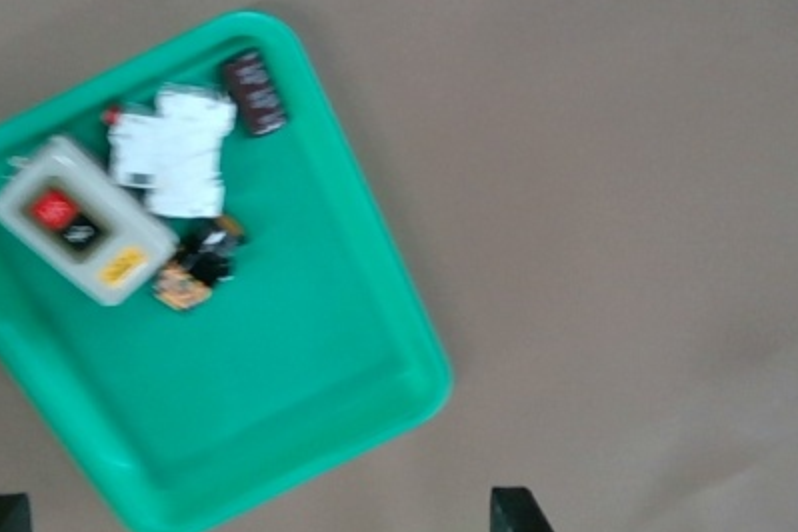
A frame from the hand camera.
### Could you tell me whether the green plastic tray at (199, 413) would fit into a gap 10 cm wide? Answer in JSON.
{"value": false}

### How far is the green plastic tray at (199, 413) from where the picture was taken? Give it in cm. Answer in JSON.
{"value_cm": 57.7}

